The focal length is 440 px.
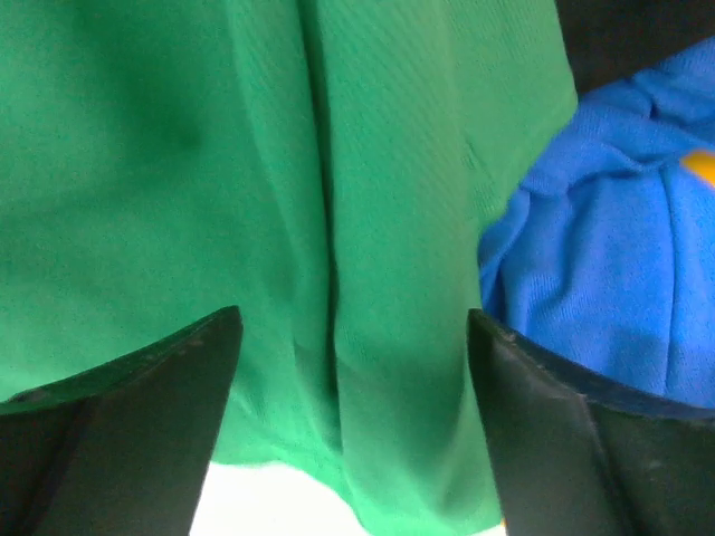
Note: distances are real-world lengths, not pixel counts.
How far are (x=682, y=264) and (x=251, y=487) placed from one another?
0.265 m

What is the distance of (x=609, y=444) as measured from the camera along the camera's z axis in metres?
0.062

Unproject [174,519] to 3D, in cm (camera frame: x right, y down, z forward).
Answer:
(-4.6, 6.0, 10.3)

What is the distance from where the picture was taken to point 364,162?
4.18 inches

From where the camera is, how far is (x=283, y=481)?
0.263 meters

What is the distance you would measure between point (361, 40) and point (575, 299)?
0.494 ft

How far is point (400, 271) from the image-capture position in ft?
0.373

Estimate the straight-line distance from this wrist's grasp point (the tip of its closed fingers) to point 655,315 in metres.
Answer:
0.138

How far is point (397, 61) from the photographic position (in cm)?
9.9

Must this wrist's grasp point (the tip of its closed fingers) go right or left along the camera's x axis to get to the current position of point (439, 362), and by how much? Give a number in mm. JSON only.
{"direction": "right", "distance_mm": 25}

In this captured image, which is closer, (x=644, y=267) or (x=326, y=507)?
(x=644, y=267)

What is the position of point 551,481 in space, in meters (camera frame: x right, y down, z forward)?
(0.035, 0.041, 0.081)

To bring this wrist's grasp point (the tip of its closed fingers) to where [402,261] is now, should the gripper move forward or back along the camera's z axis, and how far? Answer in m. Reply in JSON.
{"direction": "back", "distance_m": 0.036}

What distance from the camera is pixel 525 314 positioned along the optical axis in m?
0.199

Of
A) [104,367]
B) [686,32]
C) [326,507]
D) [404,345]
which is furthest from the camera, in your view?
[326,507]

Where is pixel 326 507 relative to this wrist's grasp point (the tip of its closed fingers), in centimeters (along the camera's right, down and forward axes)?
(-1.7, 12.0, 10.0)

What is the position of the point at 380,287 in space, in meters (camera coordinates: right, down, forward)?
(0.004, 0.006, 0.116)

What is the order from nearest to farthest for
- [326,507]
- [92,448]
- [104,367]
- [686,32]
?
[92,448], [104,367], [686,32], [326,507]

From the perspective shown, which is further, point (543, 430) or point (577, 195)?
point (577, 195)

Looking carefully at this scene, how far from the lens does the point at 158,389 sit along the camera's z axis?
95 millimetres

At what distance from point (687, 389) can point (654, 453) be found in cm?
16.5

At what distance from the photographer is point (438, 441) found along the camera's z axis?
0.414ft

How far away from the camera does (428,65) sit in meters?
0.101

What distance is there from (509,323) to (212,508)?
222mm

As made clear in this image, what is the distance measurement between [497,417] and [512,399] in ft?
0.047

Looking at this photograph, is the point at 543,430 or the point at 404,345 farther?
the point at 404,345

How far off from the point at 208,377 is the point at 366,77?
9.0 centimetres
